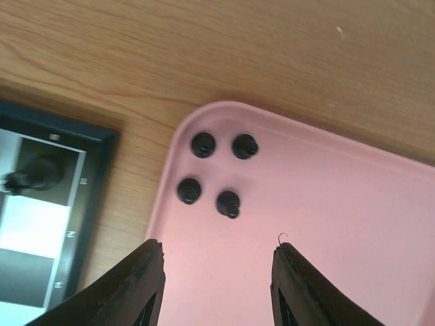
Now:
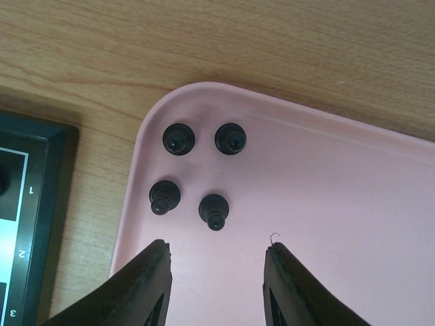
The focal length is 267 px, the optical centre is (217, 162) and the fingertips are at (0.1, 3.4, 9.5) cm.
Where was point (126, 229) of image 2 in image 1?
[157, 217]
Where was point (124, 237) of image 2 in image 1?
[155, 223]
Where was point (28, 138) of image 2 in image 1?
[83, 139]
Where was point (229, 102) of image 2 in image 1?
[245, 117]
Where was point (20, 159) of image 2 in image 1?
[75, 155]
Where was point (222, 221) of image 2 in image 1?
[237, 211]
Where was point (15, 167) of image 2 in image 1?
[73, 162]
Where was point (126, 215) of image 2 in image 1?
[158, 205]
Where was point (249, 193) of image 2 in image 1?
[257, 192]
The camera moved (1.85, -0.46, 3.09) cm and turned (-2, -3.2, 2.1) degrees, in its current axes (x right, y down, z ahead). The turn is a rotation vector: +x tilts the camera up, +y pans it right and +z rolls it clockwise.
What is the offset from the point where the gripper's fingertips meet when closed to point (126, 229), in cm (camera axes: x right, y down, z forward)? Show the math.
Match in image 1: (157, 217)
Lens distortion: small
With the camera's turn undone = (157, 217) rotated by (2, 3.2, -2.1) degrees = (175, 209)
Disparity in x = 175 − 126 = 49 px
Pixels from centre = 175 − 217 = -42 px
Depth = (focal length × move right − pixels from centre × move ahead) / disparity = (267 × 1.85 − (-42) × 3.09) / 49 = (493.95 − (-129.78)) / 49 = 623.73 / 49 = 12.7 cm
Right of the camera = (x − centre x) × depth / focal length = (126 − 217) × 12.7 / 267 = -4.3 cm
Down from the camera = (y − centre y) × depth / focal length = (229 − 162) × 12.7 / 267 = 3.2 cm
Offset = (right, down, depth) − fingertips = (-4.3, 3.2, 12.7) − (0.1, 3.4, 9.5) = (-4.4, -0.2, 3.2) cm
Would the fingertips close on that exact spot? no
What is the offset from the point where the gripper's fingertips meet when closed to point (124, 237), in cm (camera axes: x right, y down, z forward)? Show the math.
Match in image 1: (155, 223)
Lens distortion: small
With the camera's turn undone = (155, 223) rotated by (2, 3.2, -2.1) degrees = (173, 215)
Disparity in x = 173 − 124 = 49 px
Pixels from centre = 173 − 217 = -44 px
Depth = (focal length × move right − pixels from centre × move ahead) / disparity = (267 × 1.85 − (-44) × 3.09) / 49 = (493.95 − (-135.96)) / 49 = 629.91 / 49 = 12.9 cm
Right of the camera = (x − centre x) × depth / focal length = (124 − 217) × 12.9 / 267 = -4.5 cm
Down from the camera = (y − centre y) × depth / focal length = (237 − 162) × 12.9 / 267 = 3.6 cm
Offset = (right, down, depth) − fingertips = (-4.5, 3.6, 12.9) − (0.1, 3.4, 9.5) = (-4.6, 0.2, 3.4) cm
Would the fingertips close on that exact spot? no
